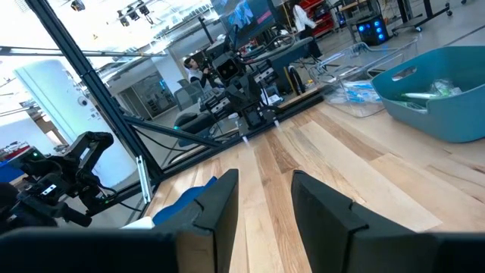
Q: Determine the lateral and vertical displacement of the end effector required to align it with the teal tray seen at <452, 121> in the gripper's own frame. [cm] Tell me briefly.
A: Go 26.1 centimetres right and 3.7 centimetres down.
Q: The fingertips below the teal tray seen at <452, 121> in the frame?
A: Yes.
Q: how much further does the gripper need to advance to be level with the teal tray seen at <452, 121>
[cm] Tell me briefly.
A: The teal tray seen at <452, 121>: 20.9 centimetres.
